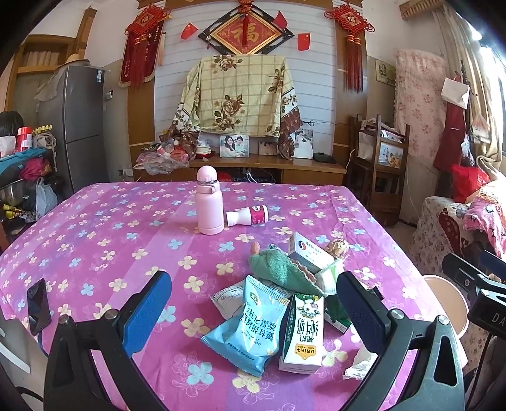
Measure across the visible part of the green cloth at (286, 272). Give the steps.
Actual span ~ 4.6 cm
Opposite edges: (280, 286), (292, 260)
Apparent span = sqrt((292 - 280)**2 + (286 - 260)**2) = 29 px
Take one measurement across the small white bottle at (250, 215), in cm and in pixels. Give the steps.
Actual span ~ 11.4 cm
Opposite edges: (225, 217), (268, 214)
Apparent span = sqrt((268 - 225)**2 + (217 - 214)**2) = 43 px
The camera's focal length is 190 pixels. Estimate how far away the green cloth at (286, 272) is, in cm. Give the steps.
Distance from the camera = focal length * actual span / apparent span = 190 * 4.6 / 29 = 30.1 cm
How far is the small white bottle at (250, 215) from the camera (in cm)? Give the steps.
Distance from the camera = focal length * actual span / apparent span = 190 * 11.4 / 43 = 50.4 cm
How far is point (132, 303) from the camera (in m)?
0.072
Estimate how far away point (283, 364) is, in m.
0.181
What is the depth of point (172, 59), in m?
1.282
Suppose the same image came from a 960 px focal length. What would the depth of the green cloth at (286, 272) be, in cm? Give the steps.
Distance from the camera = focal length * actual span / apparent span = 960 * 4.6 / 29 = 152.3 cm
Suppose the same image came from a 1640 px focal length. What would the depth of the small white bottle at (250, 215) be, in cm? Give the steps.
Distance from the camera = focal length * actual span / apparent span = 1640 * 11.4 / 43 = 434.8 cm
